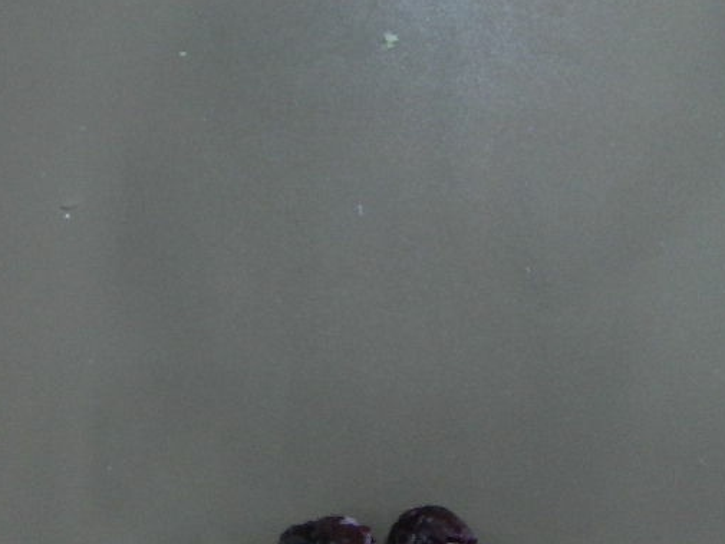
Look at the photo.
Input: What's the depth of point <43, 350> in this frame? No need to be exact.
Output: Estimated at 18 centimetres.
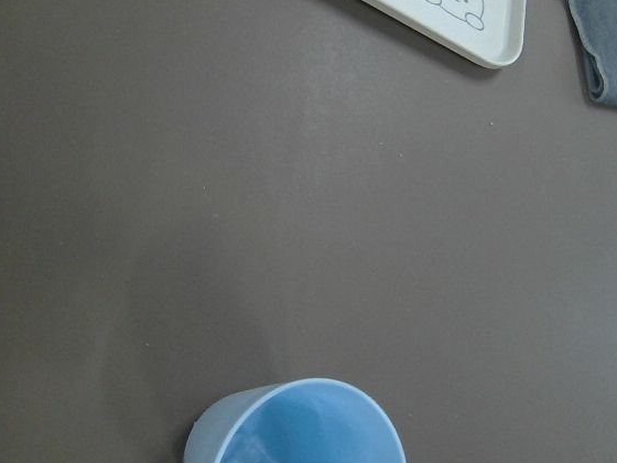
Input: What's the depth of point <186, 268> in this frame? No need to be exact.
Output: Estimated at 26 centimetres.
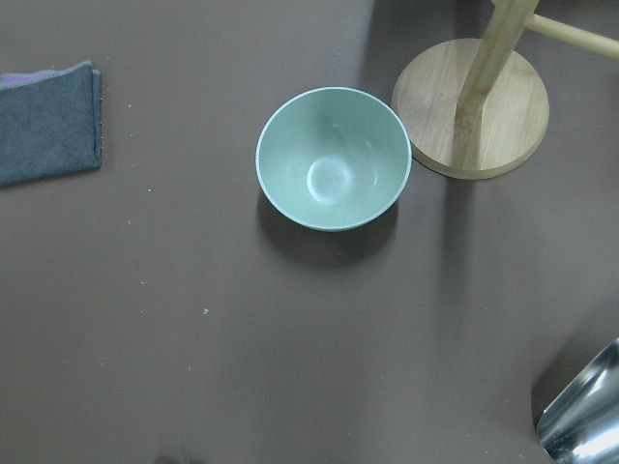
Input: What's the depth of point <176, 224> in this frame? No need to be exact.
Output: Estimated at 44 centimetres.
